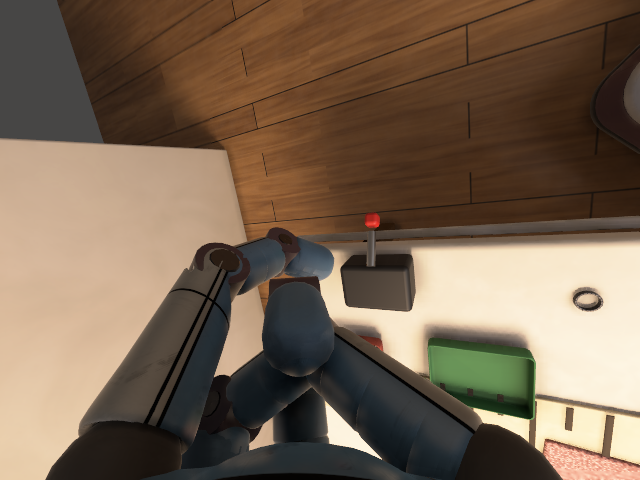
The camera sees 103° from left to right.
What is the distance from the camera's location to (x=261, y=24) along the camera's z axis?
1.229 metres

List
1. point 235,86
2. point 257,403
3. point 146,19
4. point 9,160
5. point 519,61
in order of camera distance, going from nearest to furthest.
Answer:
point 257,403 < point 9,160 < point 519,61 < point 235,86 < point 146,19

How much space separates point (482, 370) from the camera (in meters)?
0.497

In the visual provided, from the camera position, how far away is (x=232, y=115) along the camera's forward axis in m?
1.438

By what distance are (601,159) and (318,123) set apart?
42.44 inches

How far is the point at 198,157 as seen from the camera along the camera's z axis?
4.393 feet

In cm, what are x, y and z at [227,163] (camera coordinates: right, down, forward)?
(-55.3, -45.8, 151.7)

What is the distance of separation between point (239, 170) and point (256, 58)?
0.579m

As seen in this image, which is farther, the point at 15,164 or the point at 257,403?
the point at 15,164

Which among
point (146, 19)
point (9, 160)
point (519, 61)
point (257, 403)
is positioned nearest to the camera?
point (257, 403)

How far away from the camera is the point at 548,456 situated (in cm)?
48.1

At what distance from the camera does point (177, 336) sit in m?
0.056

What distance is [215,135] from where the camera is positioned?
1527 mm

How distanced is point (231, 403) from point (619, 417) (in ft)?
2.221

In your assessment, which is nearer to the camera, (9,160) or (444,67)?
(9,160)

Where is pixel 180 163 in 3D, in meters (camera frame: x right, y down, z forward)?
(-0.686, -0.376, 1.246)

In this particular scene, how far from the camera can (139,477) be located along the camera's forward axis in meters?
0.039

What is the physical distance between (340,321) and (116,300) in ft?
3.004

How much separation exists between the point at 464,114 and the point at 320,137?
62.2 centimetres

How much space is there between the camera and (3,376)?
72.9cm

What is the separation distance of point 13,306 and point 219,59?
1382 millimetres

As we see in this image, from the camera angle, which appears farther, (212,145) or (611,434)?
(212,145)

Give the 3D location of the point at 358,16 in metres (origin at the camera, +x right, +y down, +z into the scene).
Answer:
(0.159, -0.925, 1.049)
